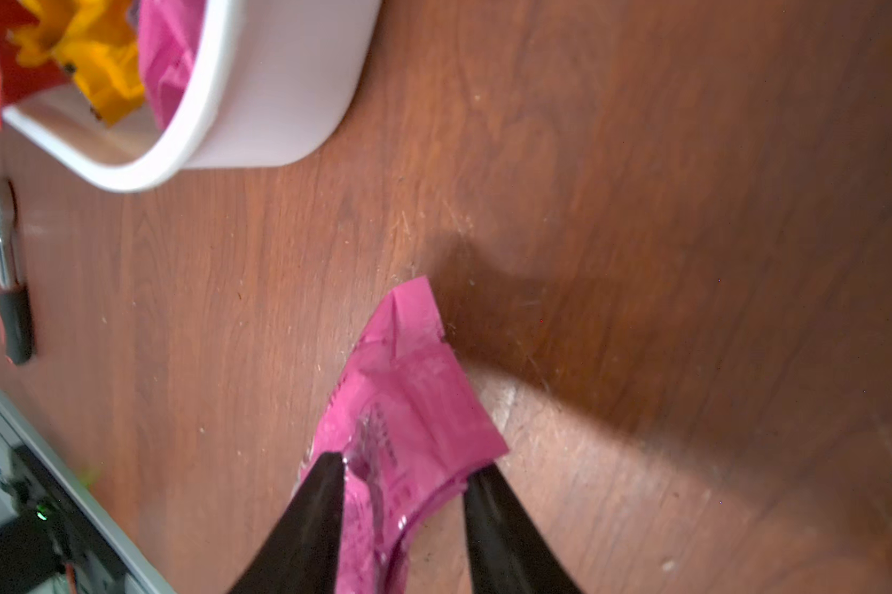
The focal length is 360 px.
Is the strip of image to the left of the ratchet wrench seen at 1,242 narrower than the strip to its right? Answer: Yes
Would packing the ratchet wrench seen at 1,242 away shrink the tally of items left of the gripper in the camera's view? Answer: Yes
